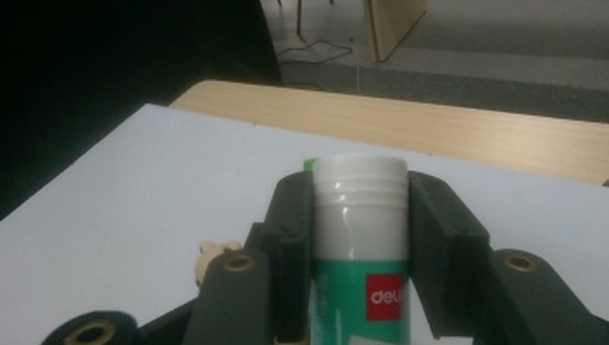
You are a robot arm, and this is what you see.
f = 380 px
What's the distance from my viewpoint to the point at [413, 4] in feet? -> roughly 6.1 ft
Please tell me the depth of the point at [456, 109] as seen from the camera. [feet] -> roughly 1.3 ft
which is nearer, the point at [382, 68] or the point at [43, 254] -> the point at [43, 254]
